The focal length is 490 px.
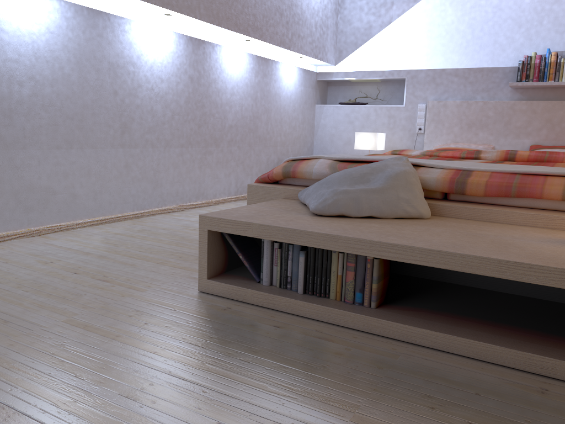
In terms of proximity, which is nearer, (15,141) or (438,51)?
(15,141)

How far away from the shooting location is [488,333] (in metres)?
1.47

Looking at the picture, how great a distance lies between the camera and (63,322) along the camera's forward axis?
5.15ft

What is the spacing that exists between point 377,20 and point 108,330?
4.57 meters

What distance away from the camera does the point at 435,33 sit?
4.83 m

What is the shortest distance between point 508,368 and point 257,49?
372 cm

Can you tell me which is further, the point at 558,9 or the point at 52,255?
the point at 558,9

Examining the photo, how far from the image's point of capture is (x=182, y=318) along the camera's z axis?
1.64 m

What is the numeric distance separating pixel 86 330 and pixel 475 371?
115 cm

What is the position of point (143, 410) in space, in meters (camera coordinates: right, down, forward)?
(-0.31, 0.44, 1.10)

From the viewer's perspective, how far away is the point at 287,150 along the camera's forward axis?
5.13 metres

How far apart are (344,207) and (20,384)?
1217mm

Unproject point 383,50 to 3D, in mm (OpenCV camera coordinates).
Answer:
(1057, -1686, 5110)

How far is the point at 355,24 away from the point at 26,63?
11.8ft

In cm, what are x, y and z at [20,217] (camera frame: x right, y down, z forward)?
(-143, 3, 267)

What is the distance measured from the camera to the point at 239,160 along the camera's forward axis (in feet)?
14.4

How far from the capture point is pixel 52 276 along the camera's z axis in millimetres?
2033

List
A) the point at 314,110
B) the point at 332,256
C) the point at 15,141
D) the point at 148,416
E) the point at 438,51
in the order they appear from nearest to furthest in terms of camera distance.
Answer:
1. the point at 148,416
2. the point at 332,256
3. the point at 15,141
4. the point at 438,51
5. the point at 314,110

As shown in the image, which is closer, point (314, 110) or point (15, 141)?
point (15, 141)

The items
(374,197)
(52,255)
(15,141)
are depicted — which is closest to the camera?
(374,197)

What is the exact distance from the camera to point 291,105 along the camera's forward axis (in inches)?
200

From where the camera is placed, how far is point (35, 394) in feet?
3.76

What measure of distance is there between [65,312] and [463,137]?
161 inches
